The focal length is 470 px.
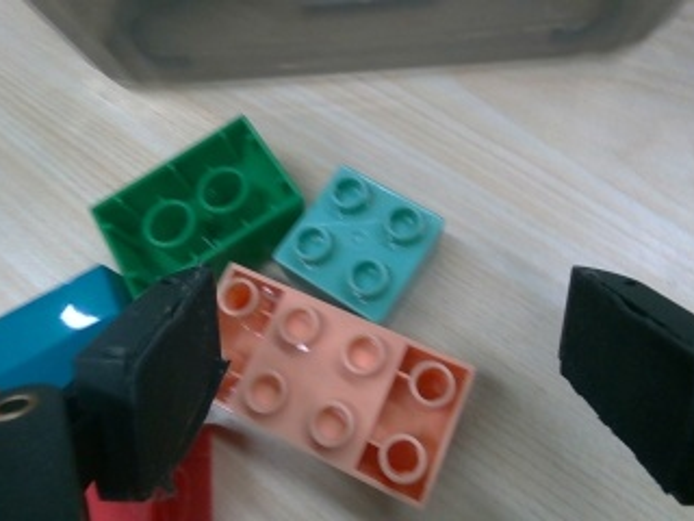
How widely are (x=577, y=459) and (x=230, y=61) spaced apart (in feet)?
0.519

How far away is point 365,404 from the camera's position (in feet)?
0.338

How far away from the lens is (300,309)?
109 millimetres

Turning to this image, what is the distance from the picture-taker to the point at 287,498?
0.117 metres

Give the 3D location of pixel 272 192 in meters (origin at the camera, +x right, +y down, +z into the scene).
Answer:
(-0.020, -0.018, 0.126)

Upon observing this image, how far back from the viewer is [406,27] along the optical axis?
0.530 ft

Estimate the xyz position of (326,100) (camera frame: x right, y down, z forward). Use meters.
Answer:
(-0.007, -0.053, 0.156)

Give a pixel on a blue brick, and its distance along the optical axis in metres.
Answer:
(40,331), 0.104 metres

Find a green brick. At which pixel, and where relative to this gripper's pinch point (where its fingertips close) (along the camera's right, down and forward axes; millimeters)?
[198, 213], offset (-49, -19, 14)

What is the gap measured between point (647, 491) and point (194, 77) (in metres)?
0.179

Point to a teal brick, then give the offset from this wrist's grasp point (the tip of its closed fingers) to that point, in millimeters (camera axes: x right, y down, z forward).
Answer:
[361,246], offset (-6, -10, 5)

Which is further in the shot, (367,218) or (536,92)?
(536,92)

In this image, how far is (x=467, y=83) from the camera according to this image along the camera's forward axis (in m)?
0.153

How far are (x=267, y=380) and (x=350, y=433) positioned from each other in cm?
2.2

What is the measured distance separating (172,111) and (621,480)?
17.0cm

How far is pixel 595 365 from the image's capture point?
81 mm

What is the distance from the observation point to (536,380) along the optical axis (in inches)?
4.72

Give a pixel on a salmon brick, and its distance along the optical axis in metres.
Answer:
[345,396], 0.104 metres

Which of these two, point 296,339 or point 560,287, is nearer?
point 296,339

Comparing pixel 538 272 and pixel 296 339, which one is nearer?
pixel 296 339

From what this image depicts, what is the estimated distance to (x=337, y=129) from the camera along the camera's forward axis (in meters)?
0.152
